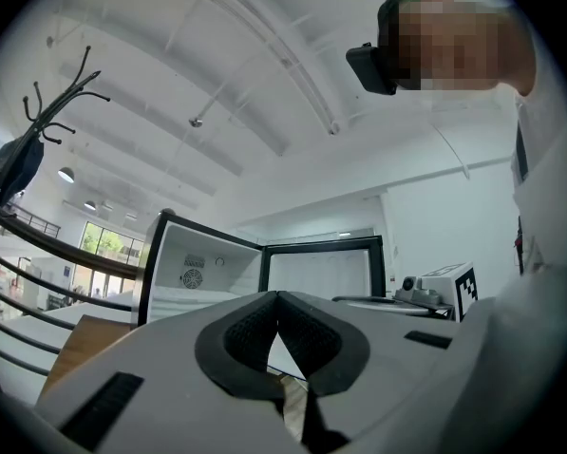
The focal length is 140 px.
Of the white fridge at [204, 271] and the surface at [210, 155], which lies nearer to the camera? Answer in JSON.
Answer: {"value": "white fridge at [204, 271]"}
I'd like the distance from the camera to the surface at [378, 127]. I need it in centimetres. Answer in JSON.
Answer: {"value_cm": 213}
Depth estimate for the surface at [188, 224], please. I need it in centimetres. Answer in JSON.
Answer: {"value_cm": 43}
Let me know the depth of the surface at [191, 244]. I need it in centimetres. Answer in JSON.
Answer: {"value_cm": 55}
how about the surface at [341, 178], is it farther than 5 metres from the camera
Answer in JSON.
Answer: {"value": false}
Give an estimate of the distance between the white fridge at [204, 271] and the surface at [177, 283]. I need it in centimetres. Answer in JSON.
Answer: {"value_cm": 15}
